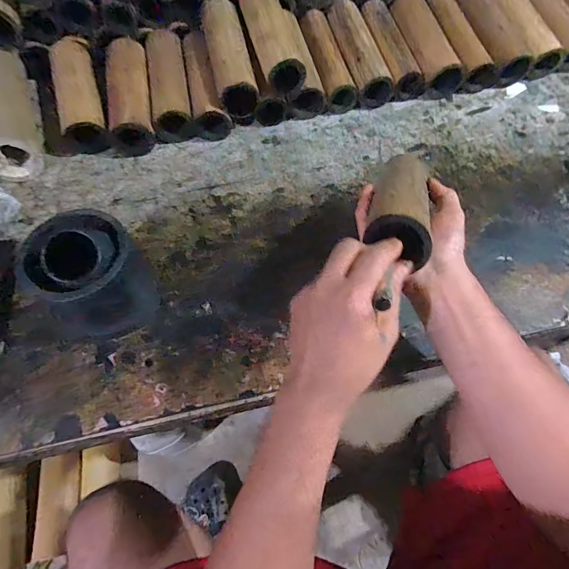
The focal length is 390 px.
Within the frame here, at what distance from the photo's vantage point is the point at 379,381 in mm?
914

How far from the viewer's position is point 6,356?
0.437 meters

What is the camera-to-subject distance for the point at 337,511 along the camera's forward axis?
2.721 feet

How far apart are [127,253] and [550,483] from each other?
41.6cm

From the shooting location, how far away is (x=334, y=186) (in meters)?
0.533

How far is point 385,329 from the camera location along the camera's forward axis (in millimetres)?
289

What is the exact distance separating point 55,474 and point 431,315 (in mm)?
798

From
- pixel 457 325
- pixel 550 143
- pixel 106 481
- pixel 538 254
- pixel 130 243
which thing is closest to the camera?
pixel 457 325

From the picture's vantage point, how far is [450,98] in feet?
1.954

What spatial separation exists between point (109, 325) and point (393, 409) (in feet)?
2.263

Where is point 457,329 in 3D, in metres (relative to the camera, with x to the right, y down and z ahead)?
(0.150, 0.040, 0.333)

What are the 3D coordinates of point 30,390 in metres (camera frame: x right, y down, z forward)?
(-0.268, 0.112, 0.424)

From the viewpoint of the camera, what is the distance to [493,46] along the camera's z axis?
0.585 m

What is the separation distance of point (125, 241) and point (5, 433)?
9.16 inches

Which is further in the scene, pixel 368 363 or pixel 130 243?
pixel 130 243

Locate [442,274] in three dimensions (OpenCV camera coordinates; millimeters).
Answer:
(142, -9, 346)

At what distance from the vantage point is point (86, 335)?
442mm

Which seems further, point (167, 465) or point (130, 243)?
point (167, 465)

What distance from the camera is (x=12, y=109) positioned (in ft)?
1.782

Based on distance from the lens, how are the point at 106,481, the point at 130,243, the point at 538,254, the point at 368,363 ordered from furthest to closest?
the point at 106,481 > the point at 538,254 > the point at 130,243 > the point at 368,363

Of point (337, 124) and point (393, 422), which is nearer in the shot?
point (337, 124)

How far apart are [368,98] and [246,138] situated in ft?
0.607

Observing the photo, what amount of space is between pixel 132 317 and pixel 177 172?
0.222 meters
